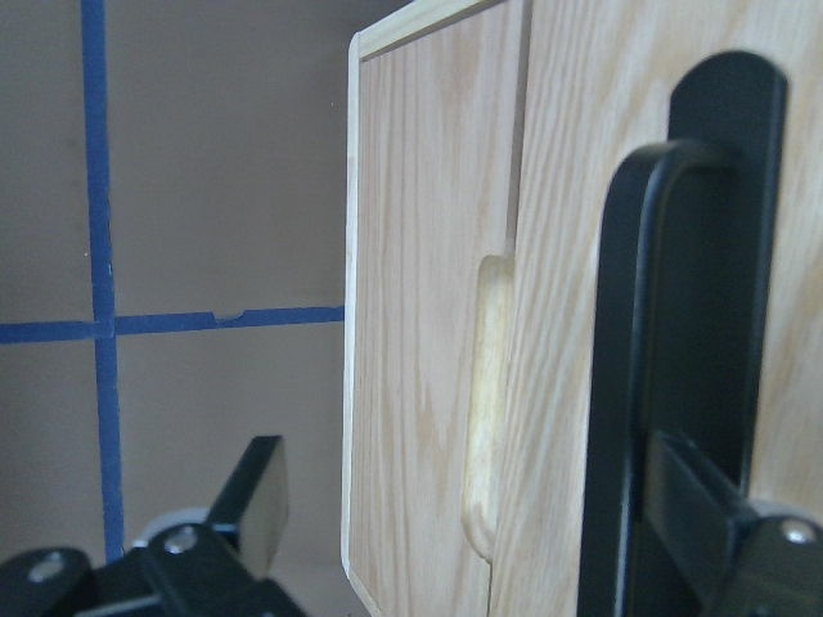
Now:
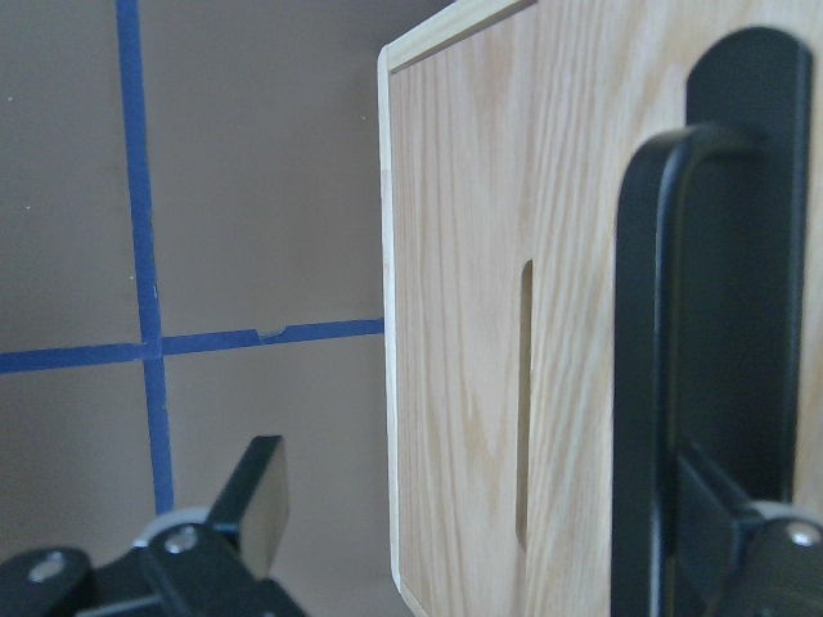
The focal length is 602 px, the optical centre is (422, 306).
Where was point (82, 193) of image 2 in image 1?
[37, 165]
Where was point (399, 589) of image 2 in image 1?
[348, 575]
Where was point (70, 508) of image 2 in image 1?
[12, 486]
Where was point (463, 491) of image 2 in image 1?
[413, 481]
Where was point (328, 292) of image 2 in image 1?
[289, 278]
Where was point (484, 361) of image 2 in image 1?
[438, 354]
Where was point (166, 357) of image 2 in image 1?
[119, 337]
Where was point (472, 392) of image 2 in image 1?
[426, 384]
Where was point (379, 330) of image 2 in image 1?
[339, 319]
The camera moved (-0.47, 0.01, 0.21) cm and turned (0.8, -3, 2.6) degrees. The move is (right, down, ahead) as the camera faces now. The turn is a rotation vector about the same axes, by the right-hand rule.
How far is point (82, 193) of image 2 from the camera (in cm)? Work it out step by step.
In image 1: (37, 165)
Lens distortion: small
With the camera's turn undone = (37, 165) rotated by (-0.8, 3, -2.6) degrees = (76, 194)
Shift in x = 76 - 82 = -6 px, too small to triangulate
Estimated depth ≈ 29.0 cm
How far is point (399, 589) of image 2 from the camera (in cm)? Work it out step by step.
In image 1: (348, 575)
Lens distortion: small
With the camera's turn undone = (348, 575) rotated by (-0.8, 3, -2.6) degrees = (392, 586)
Shift in x = 392 - 399 = -7 px, too small to triangulate
Estimated depth ≈ 38.7 cm
